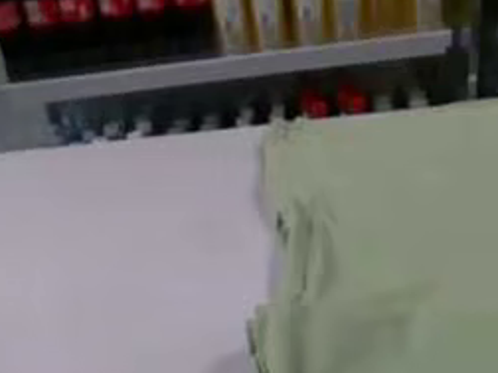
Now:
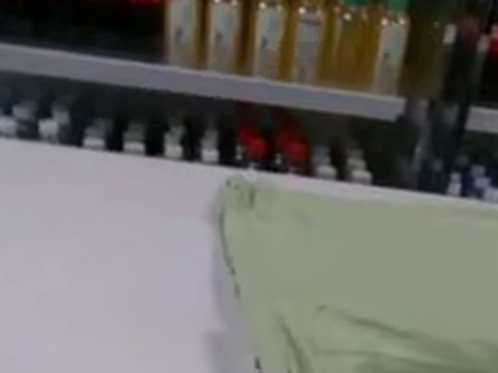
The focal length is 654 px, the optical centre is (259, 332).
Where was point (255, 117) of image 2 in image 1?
[317, 84]
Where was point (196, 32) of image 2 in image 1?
[243, 20]
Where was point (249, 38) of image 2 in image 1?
[292, 12]
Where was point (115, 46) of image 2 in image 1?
[176, 51]
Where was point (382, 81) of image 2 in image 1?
[425, 19]
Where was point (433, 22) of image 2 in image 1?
out of view
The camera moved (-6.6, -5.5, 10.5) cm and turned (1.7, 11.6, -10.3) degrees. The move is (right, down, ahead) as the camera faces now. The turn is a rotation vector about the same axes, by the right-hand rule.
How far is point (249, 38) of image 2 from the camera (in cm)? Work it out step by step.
In image 1: (292, 12)
Lens distortion: small
With the camera's turn undone = (292, 12) rotated by (-1.7, -11.6, 10.3) degrees = (215, 34)
Parallax in x = 215 - 249 = -34 px
Pixels from centre = 215 - 259 = -44 px
Depth = (focal length * move right - pixels from centre * move ahead) / parallax = (654 * (-6.6) - (-44) * 10.5) / (-34) = (-4316.4 - (-462)) / (-34) = -3854.4 / (-34) = 113.4 cm
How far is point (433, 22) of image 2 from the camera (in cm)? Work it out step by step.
In image 1: out of view, so can't triangulate
Estimated depth: about 107.6 cm
